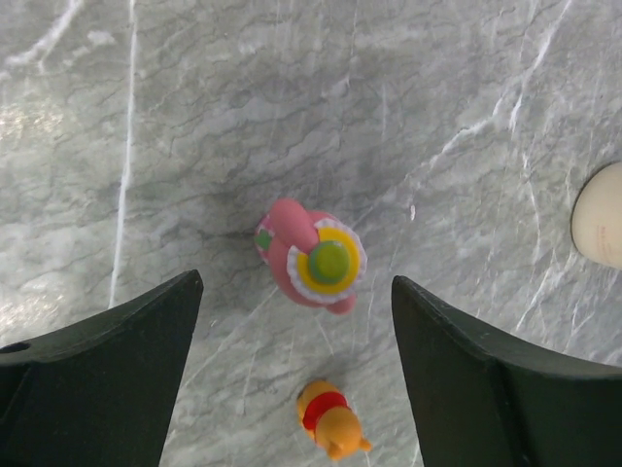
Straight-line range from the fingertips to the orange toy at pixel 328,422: 9.8 cm.
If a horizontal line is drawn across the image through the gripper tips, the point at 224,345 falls below it.
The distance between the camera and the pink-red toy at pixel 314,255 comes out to 14.7 cm.
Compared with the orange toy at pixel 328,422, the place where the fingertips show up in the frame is higher.
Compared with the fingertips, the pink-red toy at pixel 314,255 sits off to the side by 0.8 cm to the right.
